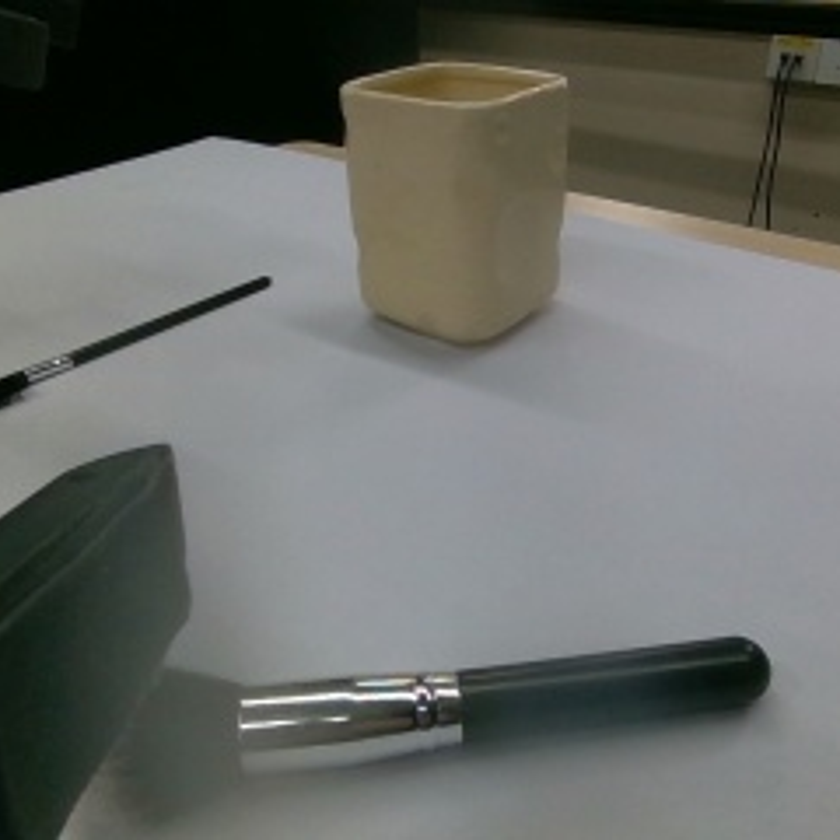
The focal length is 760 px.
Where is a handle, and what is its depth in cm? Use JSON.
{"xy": [652, 684], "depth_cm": 18.5}
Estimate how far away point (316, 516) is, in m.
0.26
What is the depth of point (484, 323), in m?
0.34
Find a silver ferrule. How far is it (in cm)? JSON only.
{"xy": [365, 719], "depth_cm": 17.7}
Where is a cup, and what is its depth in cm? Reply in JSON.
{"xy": [456, 127], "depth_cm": 29.4}
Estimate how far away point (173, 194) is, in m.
0.55
